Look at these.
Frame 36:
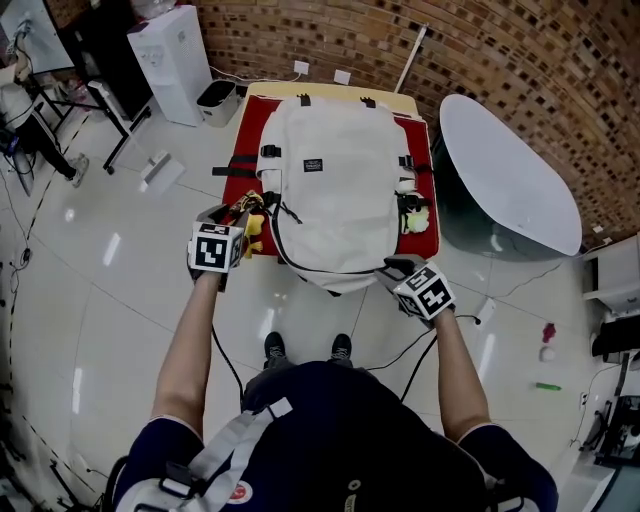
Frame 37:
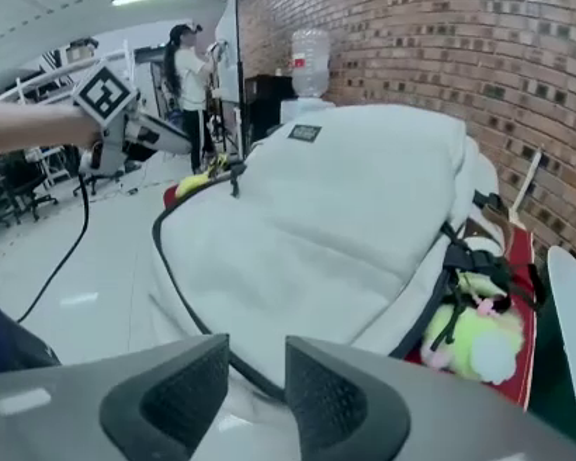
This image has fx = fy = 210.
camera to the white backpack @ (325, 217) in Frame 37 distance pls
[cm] around 20.5 cm
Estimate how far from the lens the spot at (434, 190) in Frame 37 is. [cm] around 18.9 cm
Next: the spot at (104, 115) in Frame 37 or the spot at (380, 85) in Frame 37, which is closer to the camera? the spot at (104, 115) in Frame 37
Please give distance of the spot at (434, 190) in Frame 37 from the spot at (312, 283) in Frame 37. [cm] around 15.0 cm
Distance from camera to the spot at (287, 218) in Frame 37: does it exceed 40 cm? no
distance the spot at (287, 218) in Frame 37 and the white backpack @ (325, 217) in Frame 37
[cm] around 3.8 cm
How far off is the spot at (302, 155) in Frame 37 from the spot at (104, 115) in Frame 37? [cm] around 26.9 cm
